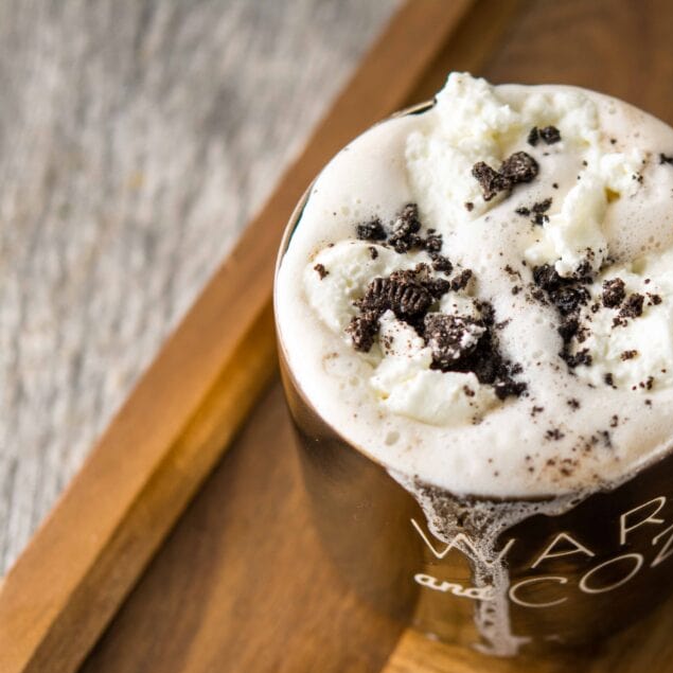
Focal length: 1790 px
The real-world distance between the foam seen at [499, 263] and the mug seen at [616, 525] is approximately fifty millimetres.
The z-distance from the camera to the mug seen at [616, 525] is three hundred eight millimetres.
